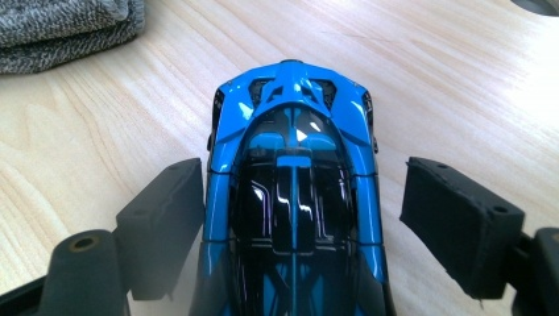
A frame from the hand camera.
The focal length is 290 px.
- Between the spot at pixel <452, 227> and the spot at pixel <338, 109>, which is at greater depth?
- I'd go with the spot at pixel <338, 109>.
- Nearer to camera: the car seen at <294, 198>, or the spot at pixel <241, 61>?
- The car seen at <294, 198> is in front.
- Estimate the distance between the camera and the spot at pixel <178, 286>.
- 10 cm, roughly.
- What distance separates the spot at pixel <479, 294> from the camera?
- Estimated at 7 cm.
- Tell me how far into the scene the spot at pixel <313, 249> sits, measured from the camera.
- Somewhere near 8 cm.
